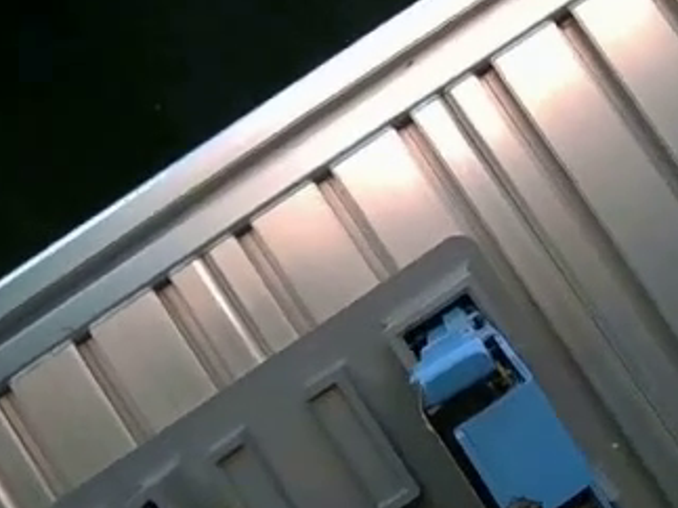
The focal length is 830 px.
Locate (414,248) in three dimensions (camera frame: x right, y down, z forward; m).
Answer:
(0.031, -0.002, 0.336)

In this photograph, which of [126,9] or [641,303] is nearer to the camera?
[641,303]

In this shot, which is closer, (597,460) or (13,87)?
(597,460)

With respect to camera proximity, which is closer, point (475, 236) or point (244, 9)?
point (475, 236)

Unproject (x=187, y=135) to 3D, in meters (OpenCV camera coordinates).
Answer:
(-0.202, -0.161, 1.140)

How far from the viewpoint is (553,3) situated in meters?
0.33

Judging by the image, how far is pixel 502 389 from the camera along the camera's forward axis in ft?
0.64

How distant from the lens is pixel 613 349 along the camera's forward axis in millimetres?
330

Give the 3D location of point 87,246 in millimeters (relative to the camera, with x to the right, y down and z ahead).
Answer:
(-100, -3, 345)

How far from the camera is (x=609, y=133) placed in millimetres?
327

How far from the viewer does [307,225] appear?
34.0 centimetres

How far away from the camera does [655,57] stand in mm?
324

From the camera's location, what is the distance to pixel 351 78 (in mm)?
335

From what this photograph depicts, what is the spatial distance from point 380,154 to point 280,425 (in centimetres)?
11.4

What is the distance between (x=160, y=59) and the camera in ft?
3.75

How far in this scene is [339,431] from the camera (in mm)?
328

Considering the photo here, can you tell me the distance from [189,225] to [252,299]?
0.129 feet

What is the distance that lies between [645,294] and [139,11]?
3.197ft

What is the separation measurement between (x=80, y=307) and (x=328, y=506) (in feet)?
0.42

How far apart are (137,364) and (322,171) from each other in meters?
0.11

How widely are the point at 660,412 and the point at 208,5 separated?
0.95 meters
